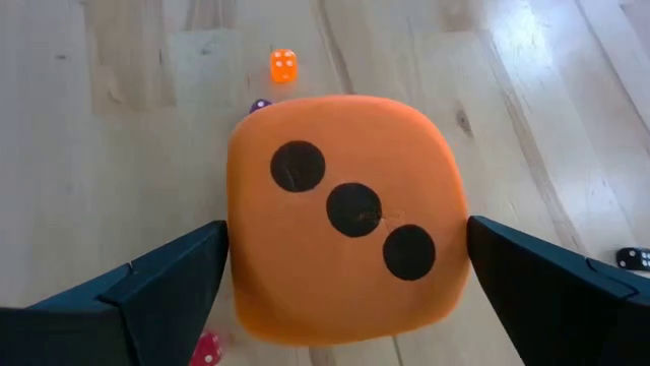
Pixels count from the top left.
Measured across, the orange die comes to 7.5 cm.
